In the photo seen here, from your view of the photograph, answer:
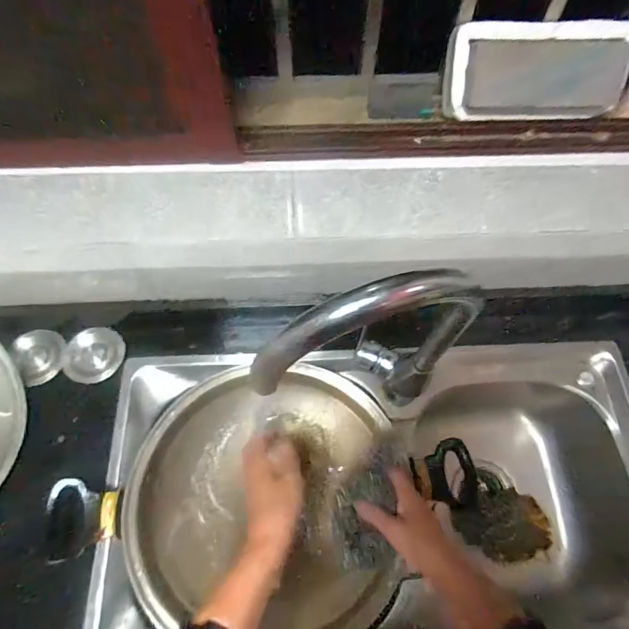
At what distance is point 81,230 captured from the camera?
0.49 m

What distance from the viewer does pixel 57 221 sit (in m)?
0.49

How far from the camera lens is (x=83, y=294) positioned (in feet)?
1.96

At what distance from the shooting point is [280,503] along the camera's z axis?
1.221 ft

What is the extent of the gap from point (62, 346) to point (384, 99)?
589 millimetres

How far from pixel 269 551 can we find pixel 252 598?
0.04 m

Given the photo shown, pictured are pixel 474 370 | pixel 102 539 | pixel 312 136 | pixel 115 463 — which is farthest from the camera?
pixel 474 370

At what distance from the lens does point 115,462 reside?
0.53m

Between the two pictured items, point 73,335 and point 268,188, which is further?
point 73,335

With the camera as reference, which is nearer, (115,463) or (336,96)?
(115,463)

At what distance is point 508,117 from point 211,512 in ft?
2.24

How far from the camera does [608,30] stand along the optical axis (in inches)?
19.92

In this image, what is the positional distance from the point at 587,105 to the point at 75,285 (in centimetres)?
75.1

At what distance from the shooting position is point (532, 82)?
533 millimetres

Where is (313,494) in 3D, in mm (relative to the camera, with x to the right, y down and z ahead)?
(-1, 271, 585)

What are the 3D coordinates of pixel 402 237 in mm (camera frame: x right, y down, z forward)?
(105, -90, 480)

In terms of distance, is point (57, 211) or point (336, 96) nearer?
point (57, 211)

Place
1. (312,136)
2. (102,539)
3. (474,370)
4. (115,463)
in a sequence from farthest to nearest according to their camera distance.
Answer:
(474,370) > (312,136) > (115,463) > (102,539)

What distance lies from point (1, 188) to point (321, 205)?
365 mm

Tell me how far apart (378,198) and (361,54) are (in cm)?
22.5

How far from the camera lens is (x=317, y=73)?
1.927 feet

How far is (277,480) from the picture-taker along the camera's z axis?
38.3 centimetres

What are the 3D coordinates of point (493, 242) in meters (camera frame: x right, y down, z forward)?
(0.217, -0.085, 0.483)
